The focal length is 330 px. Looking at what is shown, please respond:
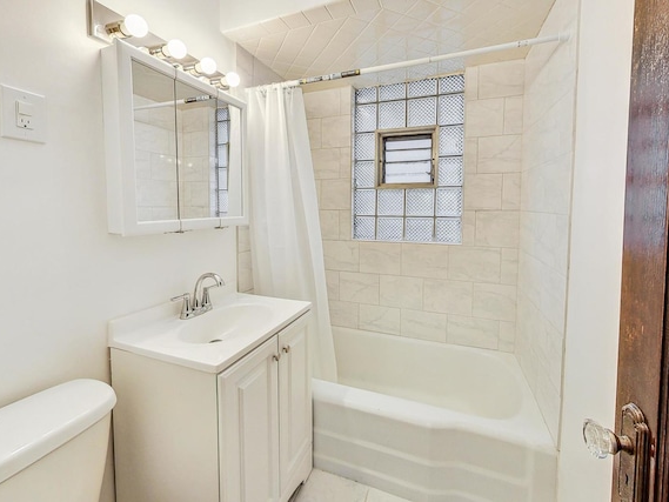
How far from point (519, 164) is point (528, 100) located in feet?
1.15

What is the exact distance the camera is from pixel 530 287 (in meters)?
1.79

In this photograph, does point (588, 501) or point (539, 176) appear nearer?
point (588, 501)

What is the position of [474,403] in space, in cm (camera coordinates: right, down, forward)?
(89, 97, 214)

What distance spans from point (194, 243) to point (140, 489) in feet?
3.22

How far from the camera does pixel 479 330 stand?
2203 mm

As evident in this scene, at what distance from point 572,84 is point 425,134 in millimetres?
1123

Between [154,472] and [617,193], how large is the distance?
5.31 ft

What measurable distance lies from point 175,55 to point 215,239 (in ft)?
2.73

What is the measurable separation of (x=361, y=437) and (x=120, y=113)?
5.56ft

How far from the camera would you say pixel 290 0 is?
157 centimetres

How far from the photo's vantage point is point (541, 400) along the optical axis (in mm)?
1557

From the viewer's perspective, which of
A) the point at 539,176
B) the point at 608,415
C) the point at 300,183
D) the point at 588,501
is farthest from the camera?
the point at 300,183

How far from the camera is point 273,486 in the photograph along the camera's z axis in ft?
4.40

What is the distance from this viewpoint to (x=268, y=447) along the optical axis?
1304mm

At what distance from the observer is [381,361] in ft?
8.01

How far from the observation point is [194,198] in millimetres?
1521

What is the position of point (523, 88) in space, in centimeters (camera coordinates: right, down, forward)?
(112, -96, 199)

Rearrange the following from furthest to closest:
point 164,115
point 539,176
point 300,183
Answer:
point 300,183 > point 539,176 > point 164,115

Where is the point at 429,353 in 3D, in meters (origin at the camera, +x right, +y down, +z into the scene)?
(0.66, 0.71, 2.31)

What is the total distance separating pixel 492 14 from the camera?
5.14 feet

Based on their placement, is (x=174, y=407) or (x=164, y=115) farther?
(x=164, y=115)
